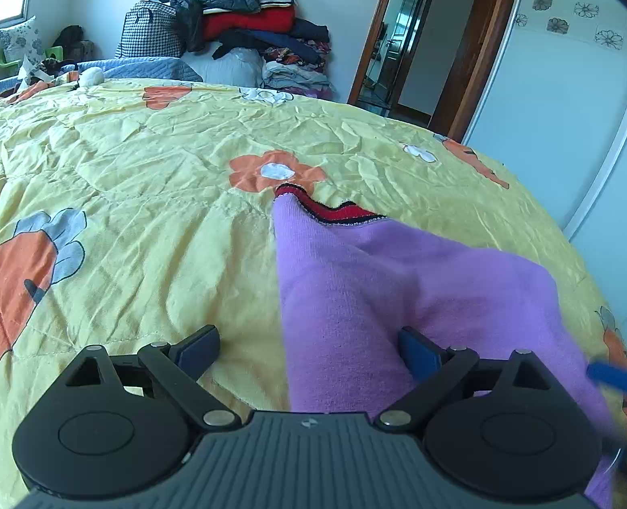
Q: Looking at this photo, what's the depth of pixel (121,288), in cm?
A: 15.5
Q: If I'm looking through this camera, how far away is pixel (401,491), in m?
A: 0.039
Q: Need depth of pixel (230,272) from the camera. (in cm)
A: 18.4
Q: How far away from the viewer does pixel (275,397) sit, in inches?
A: 5.2
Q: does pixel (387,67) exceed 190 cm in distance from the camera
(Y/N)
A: Y
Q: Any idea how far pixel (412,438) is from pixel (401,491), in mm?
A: 15
